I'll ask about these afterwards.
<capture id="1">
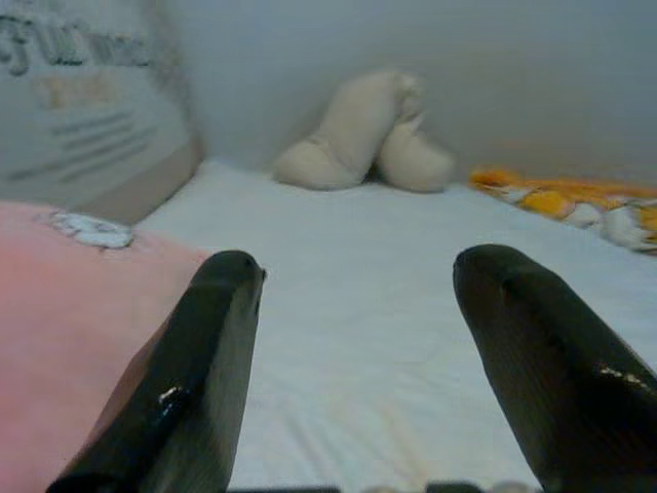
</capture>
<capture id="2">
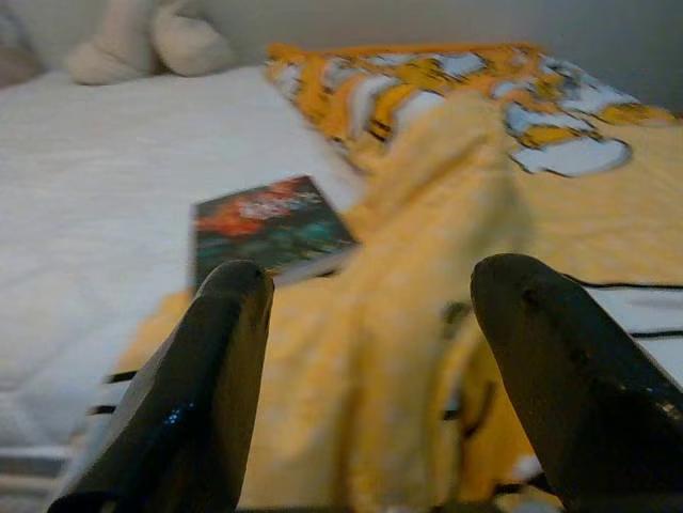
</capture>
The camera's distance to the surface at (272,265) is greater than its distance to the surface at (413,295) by 0.090 metres.
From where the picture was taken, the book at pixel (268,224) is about 0.427 metres away.
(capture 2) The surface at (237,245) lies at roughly 0.405 metres from the camera.
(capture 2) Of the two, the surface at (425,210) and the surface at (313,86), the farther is the surface at (313,86).
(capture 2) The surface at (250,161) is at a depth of 0.650 metres.
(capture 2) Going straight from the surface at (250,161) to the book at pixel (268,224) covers 0.256 metres.
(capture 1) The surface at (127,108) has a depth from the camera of 0.781 metres.
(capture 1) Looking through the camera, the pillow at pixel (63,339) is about 0.222 metres away.
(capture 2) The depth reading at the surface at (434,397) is 0.260 metres.
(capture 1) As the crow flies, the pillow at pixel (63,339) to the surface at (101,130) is 0.551 metres.
